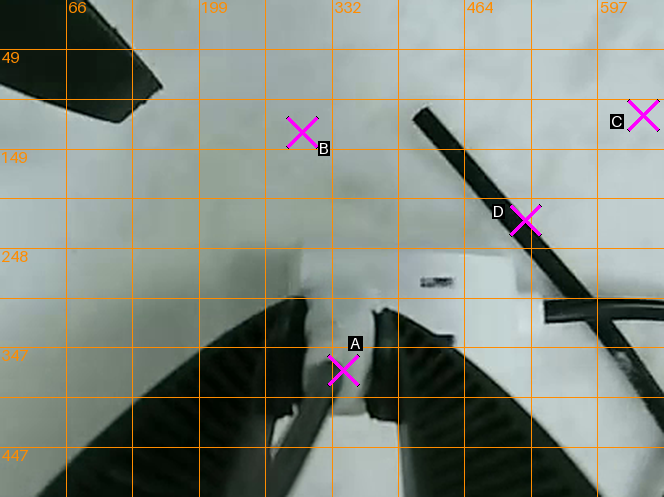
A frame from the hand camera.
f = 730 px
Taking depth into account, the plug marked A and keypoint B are 7.9 cm apart.
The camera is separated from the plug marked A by 12.6 cm.
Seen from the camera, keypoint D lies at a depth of 17.9 cm.
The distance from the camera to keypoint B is 18.6 cm.
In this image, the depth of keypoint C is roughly 18.3 cm.
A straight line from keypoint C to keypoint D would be 4.2 cm long.
